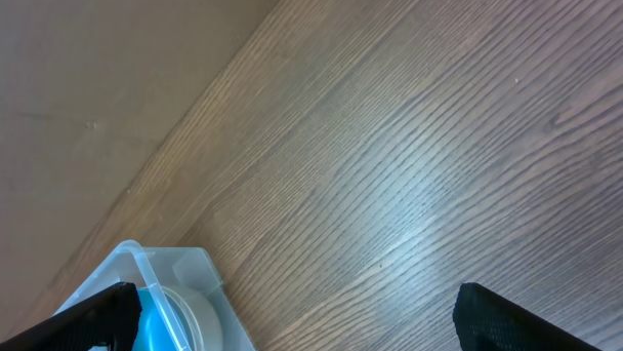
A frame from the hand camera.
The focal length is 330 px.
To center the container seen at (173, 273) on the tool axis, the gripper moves 17.7 centimetres to the left and 25.6 centimetres down.
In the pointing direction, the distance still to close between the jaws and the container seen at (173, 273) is 31.5 centimetres.
